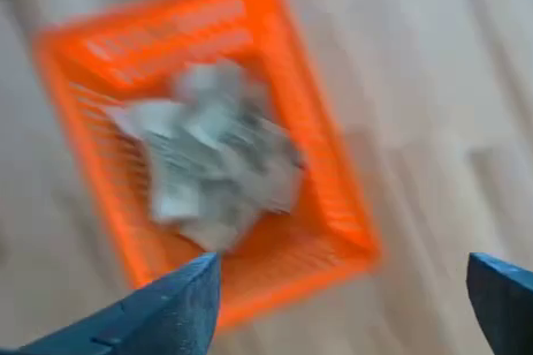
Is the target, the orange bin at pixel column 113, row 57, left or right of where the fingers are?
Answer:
left
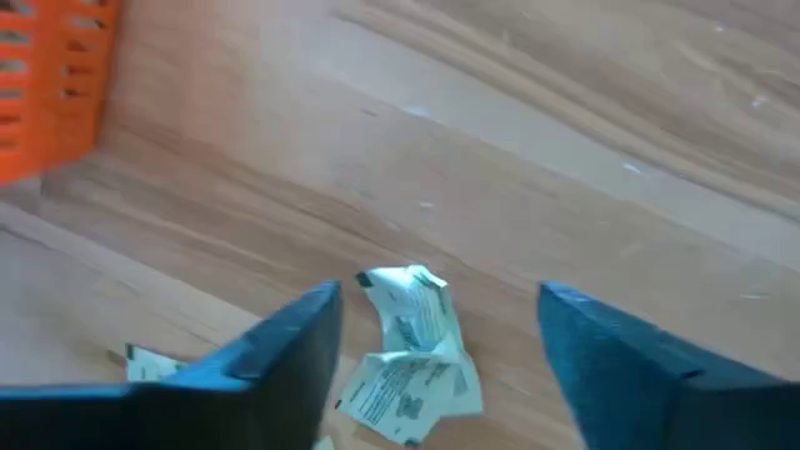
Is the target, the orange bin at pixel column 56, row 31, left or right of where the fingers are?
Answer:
left
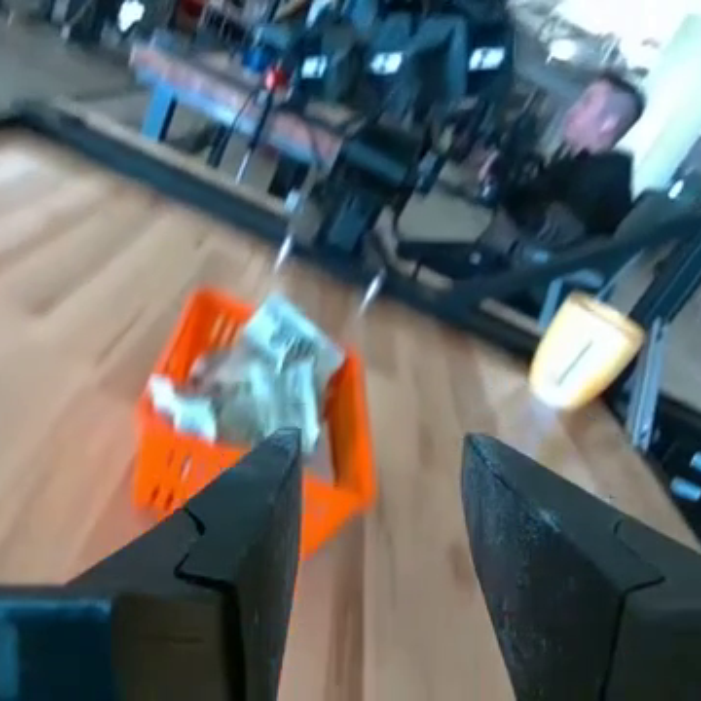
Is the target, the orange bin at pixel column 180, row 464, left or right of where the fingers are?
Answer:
left
